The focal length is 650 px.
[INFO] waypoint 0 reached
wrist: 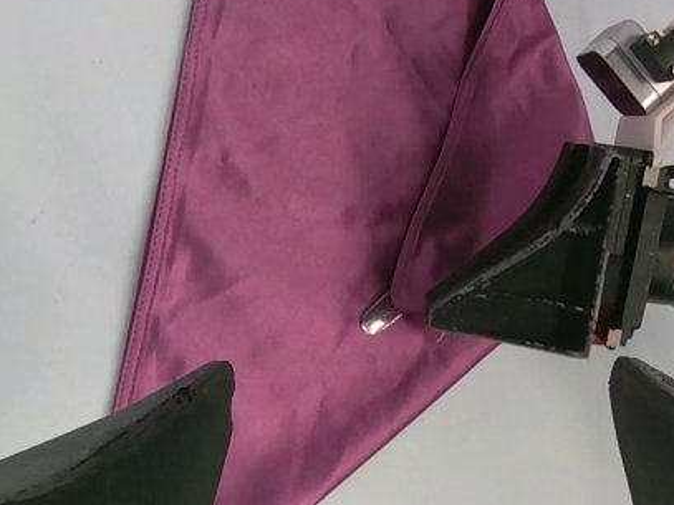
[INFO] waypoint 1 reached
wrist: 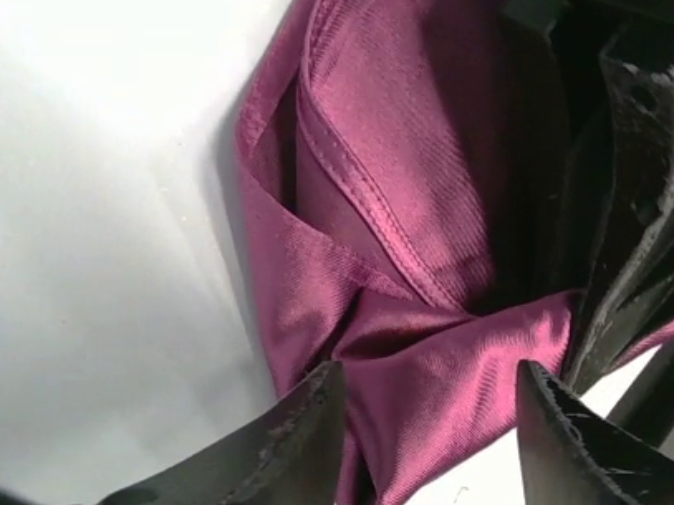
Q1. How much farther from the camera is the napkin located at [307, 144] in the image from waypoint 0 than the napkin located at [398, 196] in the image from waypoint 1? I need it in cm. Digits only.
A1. 16.5

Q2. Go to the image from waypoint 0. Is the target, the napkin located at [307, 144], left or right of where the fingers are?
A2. left

